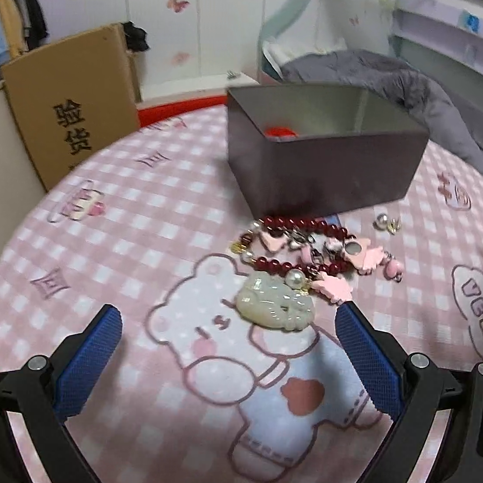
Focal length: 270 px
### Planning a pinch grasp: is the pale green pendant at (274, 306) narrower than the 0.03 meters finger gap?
no

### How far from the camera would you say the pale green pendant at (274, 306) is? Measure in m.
roughly 0.137 meters

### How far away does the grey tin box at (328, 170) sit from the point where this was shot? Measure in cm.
roughly 15.6 centimeters

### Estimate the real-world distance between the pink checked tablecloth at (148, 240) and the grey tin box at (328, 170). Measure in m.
roughly 0.125 meters

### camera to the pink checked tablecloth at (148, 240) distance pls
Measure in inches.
roughly 7.0 inches

